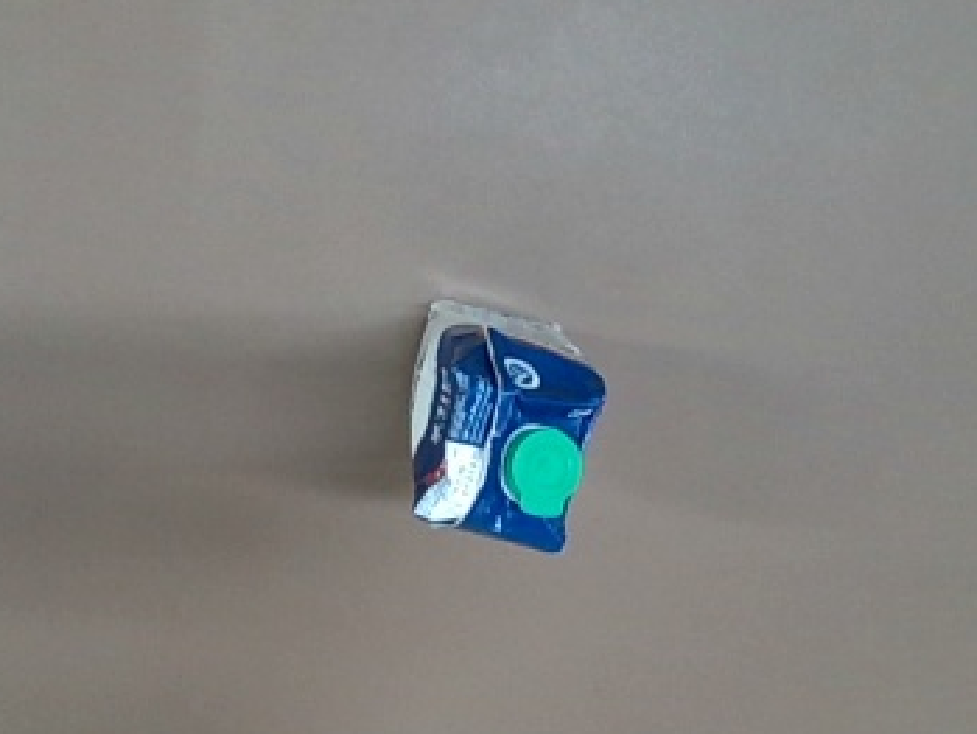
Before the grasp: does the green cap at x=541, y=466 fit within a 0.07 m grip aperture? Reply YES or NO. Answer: YES.
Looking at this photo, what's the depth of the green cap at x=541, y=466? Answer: Roughly 16.9 in.
